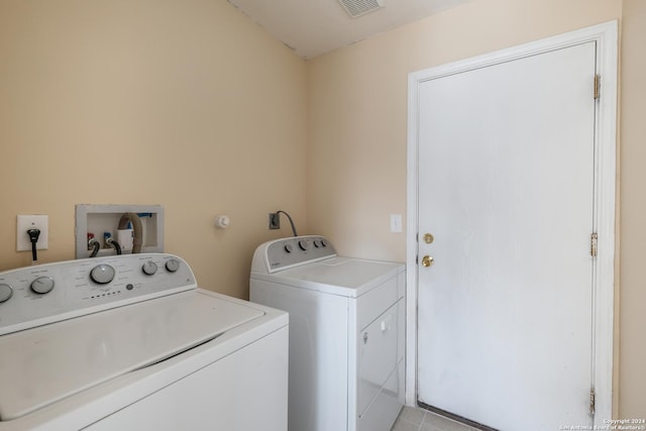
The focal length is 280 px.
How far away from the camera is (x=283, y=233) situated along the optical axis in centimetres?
201

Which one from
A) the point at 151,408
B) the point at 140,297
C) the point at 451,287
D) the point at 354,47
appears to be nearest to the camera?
the point at 151,408

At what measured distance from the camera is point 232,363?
765mm

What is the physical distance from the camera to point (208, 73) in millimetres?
1496

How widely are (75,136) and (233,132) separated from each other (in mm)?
729

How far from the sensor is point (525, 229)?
1.47m

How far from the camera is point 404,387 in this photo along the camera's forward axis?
177cm

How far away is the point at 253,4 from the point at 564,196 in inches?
78.2

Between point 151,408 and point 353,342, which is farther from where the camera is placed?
point 353,342

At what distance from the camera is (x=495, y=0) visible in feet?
5.03

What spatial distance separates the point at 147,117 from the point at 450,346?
6.65ft

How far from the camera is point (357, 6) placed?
1.64m

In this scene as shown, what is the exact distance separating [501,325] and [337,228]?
115 cm

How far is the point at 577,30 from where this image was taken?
1339mm

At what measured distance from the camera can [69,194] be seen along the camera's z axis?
3.44 ft

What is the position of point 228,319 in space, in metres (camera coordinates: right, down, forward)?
(-0.30, 0.33, 0.89)

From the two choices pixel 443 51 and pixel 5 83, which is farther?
pixel 443 51

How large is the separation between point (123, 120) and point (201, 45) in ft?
1.99

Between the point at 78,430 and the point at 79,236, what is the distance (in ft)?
2.72

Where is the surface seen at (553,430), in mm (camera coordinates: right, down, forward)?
(1174, 1095, 1415)

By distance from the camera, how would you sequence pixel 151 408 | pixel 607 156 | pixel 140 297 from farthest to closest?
pixel 607 156 → pixel 140 297 → pixel 151 408

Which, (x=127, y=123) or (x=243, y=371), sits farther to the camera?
(x=127, y=123)

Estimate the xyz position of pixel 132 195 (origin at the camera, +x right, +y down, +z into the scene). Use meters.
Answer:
(-0.83, -0.09, 1.22)
